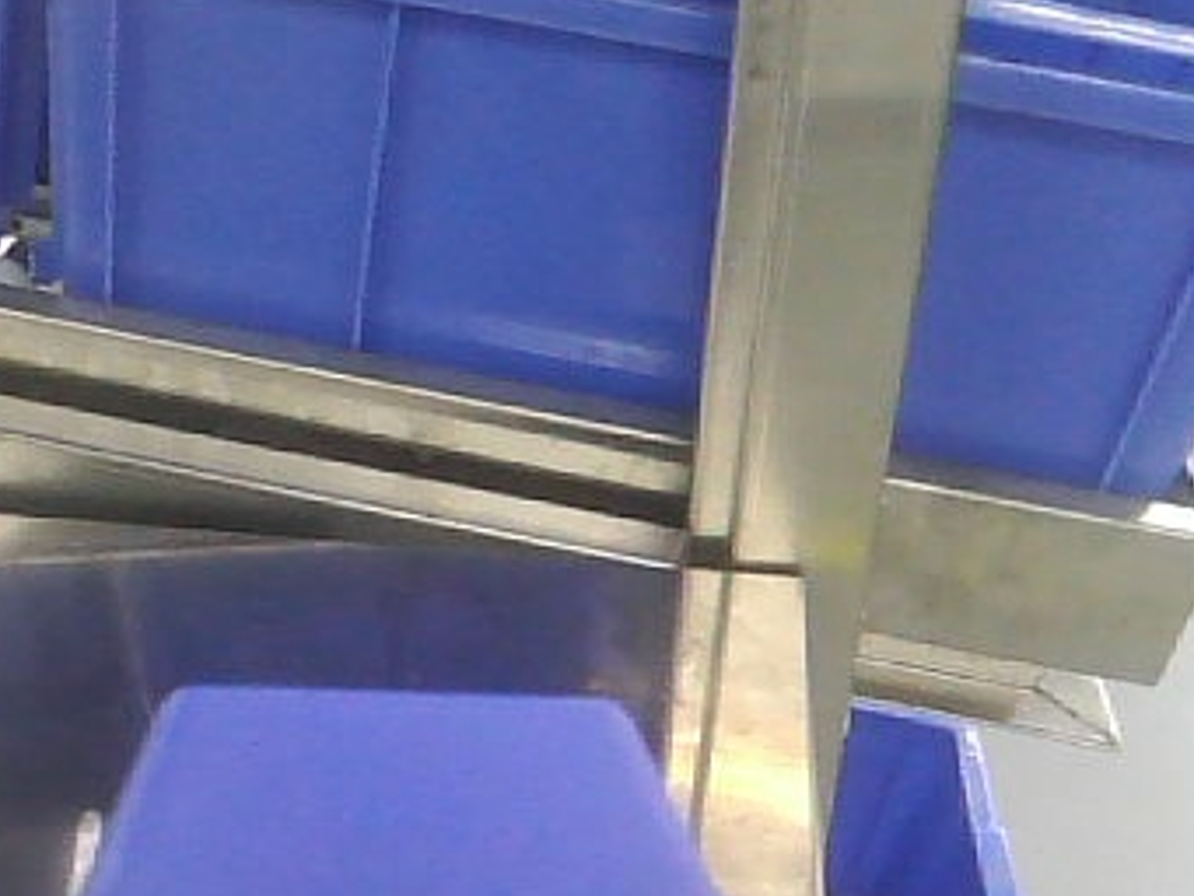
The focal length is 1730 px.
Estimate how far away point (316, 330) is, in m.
0.679
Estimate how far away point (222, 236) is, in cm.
66.7
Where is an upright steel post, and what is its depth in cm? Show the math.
Pixel: (821, 267)
Opposite edges: (701, 383), (895, 412)
Span in pixels = √((895 - 701)² + (412 - 383)²) = 196 px
True span ≈ 6.6 cm
Depth = focal length · true span / span in pixels = 1730 · 6.6 / 196 = 58.3 cm
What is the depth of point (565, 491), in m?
0.656
